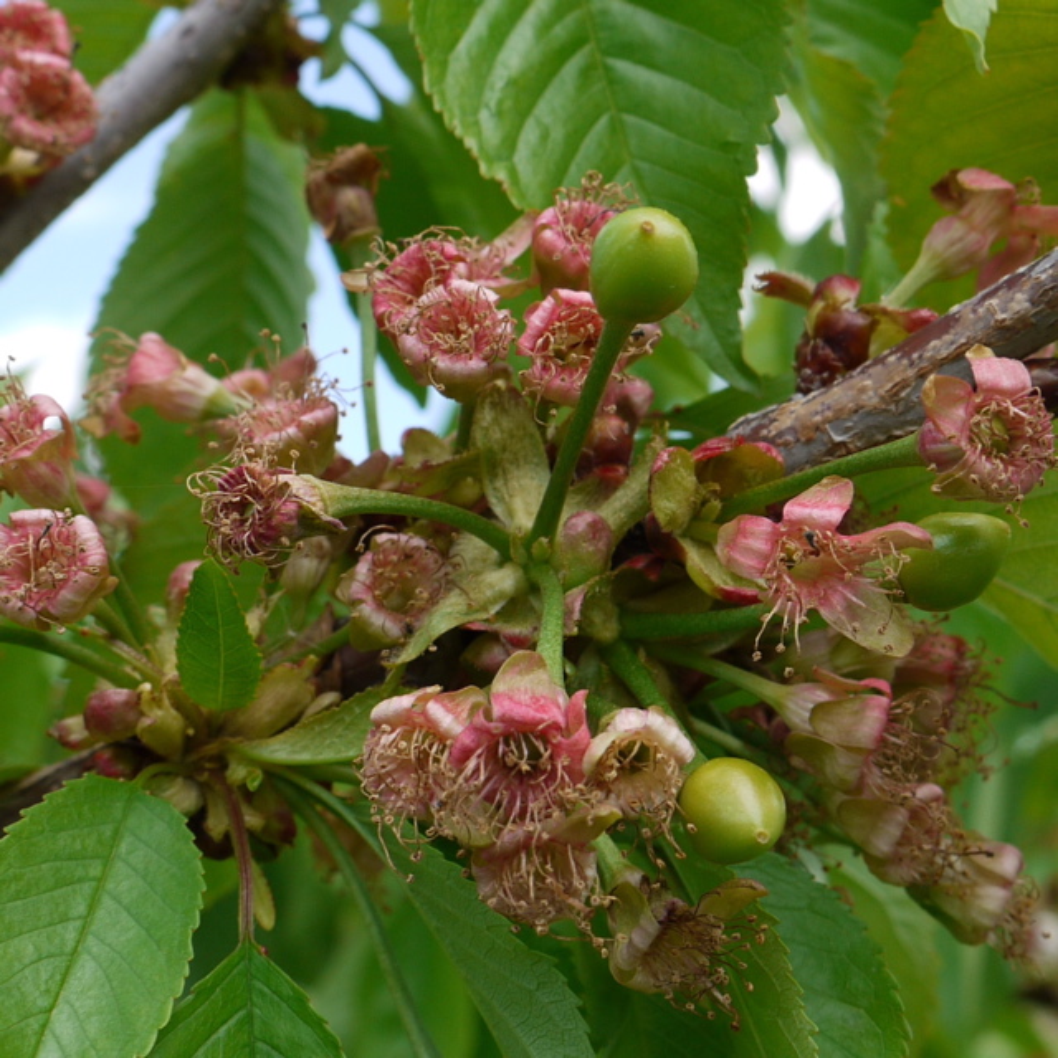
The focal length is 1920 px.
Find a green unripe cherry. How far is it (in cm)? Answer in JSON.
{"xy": [642, 266], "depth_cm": 14.2}
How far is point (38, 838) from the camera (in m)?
0.152
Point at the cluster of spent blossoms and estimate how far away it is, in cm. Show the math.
Pixel: (524, 782)
Opposite edges: (366, 752), (673, 809)
Size in pixels = √((673 − 366)² + (809 − 752)²) = 312 px
Real size ≈ 2.4 cm
Distance = focal length × real size / size in pixels = 1920 × 2.4 / 312 = 14.8 cm
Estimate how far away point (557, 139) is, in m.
0.183
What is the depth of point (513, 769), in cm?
14.4
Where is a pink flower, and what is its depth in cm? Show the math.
Pixel: (824, 566)
Opposite edges: (734, 519), (910, 625)
Size in pixels = √((910 − 734)² + (625 − 519)²) = 205 px
Real size ≈ 1.6 cm
Distance = focal length × real size / size in pixels = 1920 × 1.6 / 205 = 15.0 cm
